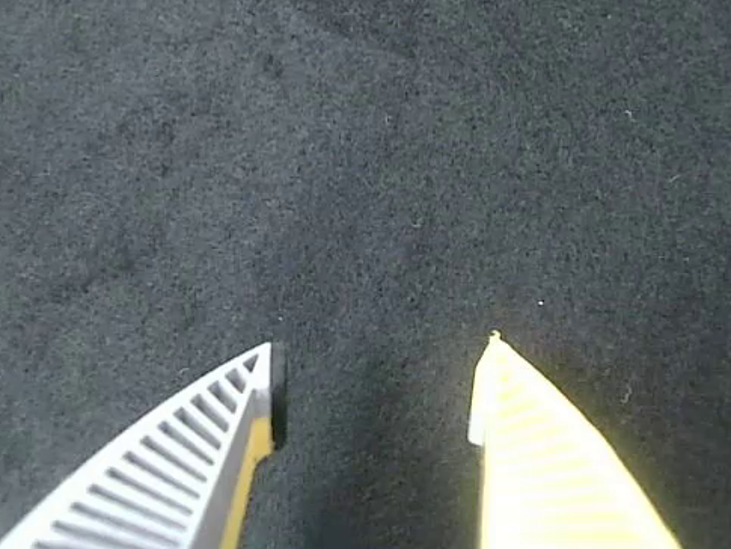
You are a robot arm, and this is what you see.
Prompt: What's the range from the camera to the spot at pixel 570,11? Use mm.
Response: I'd estimate 182 millimeters.

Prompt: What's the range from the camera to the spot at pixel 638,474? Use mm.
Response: I'd estimate 152 millimeters.

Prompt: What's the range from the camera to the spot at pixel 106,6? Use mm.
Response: I'd estimate 172 millimeters.

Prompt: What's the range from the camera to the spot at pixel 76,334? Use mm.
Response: I'd estimate 150 millimeters.

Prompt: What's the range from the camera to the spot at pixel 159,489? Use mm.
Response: I'd estimate 90 millimeters.

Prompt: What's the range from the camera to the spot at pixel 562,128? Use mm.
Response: I'd estimate 172 millimeters.

